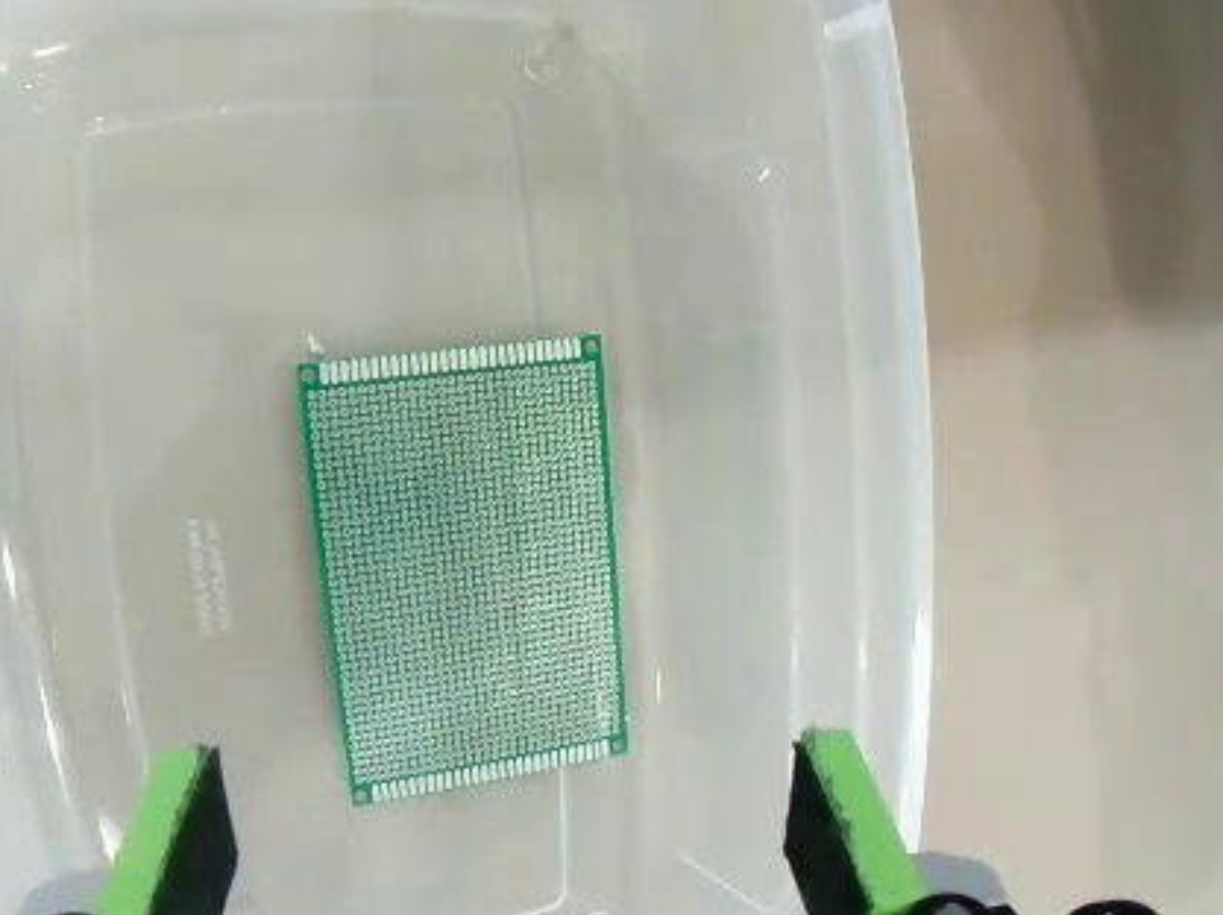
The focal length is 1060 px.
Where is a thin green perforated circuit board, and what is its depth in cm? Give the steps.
Pixel: (461, 567)
Edges: (449, 350), (488, 785)
Size in pixels = sqrt((488 - 449)^2 + (785 - 350)^2) = 437 px
Real size ≈ 12.0 cm
Distance from the camera = focal length * real size / size in pixels = 1060 * 12.0 / 437 = 29.1 cm
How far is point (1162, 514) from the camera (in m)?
0.346
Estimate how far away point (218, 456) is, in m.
0.257
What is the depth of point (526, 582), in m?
0.278
